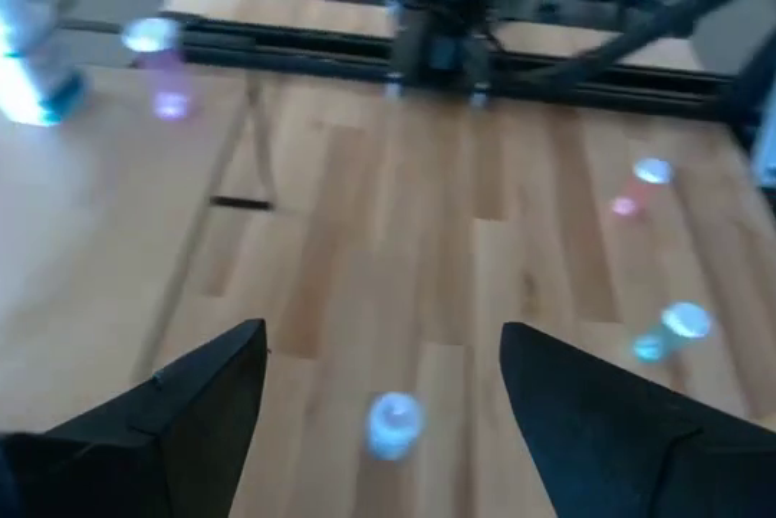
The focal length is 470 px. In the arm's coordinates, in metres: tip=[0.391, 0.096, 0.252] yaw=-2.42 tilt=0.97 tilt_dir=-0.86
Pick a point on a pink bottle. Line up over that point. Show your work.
Pink bottle: at (653, 173)
Going straight down, the gripper lands at: (361, 512)
Offset right in the picture ≈ 0.276 m
Offset up in the picture ≈ 0.275 m
Picture right, in the arm's axes = (cos(yaw), sin(yaw)) = (cos(-2.42), sin(-2.42)) = (-0.751, -0.661)
Picture up, in the arm's axes = (-sin(yaw), cos(yaw)) = (0.661, -0.751)
Move = offset right × picture right + offset up × picture up = 0.276 × (-0.751, -0.661) + 0.275 × (0.661, -0.751) = (-0.026, -0.389) m
Goal = tip + move = (0.391, 0.096) + (-0.026, -0.389) = (0.365, -0.293) m
Length of the move = √((-0.026)² + (-0.389)²) = 0.390 m
Lined up to begin with (within 0.02 m)? 0.390 ≥ 0.02, so no
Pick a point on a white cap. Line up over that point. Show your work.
White cap: at (684, 317)
Going straight down, the gripper lands at: (361, 512)
Offset right in the picture ≈ 0.246 m
Offset up in the picture ≈ 0.123 m
Picture right, in the arm's axes = (cos(yaw), sin(yaw)) = (cos(-2.42), sin(-2.42)) = (-0.751, -0.661)
Picture up, in the arm's axes = (-sin(yaw), cos(yaw)) = (0.661, -0.751)
Move = offset right × picture right + offset up × picture up = 0.246 × (-0.751, -0.661) + 0.123 × (0.661, -0.751) = (-0.103, -0.255) m
Goal = tip + move = (0.391, 0.096) + (-0.103, -0.255) = (0.288, -0.159) m
Length of the move = √((-0.103)² + (-0.255)²) = 0.275 m
Lined up to begin with (within 0.02 m)? 0.275 ≥ 0.02, so no
